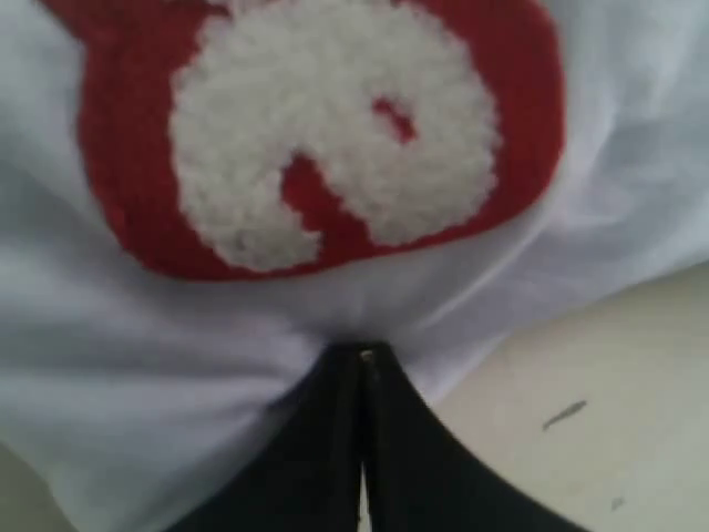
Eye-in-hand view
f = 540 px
1. Locate the fuzzy logo and estimate the distance from the camera (mm).
(332, 133), 106 millimetres
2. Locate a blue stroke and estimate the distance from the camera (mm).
No blue stroke in this image
3. Locate the fabric with one point.
(132, 365)
